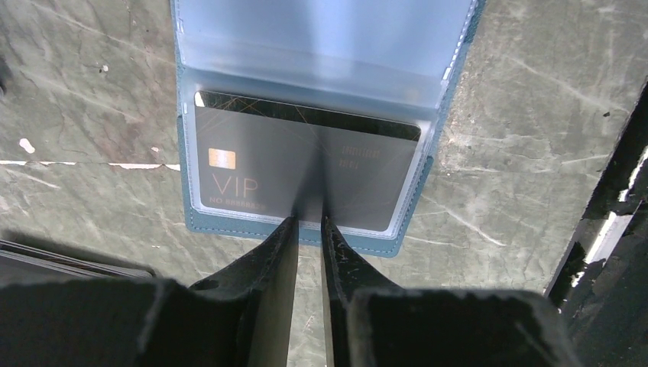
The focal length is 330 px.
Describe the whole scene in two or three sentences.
A blue card holder with clear pockets lies open on a worn grey, marble-patterned surface, with a dark card marked VIP in its lower pocket. Two black gripper fingers reach in from the bottom edge, their tips over the card's lower edge. Dark objects are partly visible at the lower left and along the right side.
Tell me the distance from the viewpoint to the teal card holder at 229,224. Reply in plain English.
It's 15 centimeters away.
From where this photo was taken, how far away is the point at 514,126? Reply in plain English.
Close to 13 centimeters.
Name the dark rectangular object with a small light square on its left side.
A VIP card
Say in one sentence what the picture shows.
A black two-fingered gripper is positioned over a blue card holder containing a dark card on a scuffed grey surface.
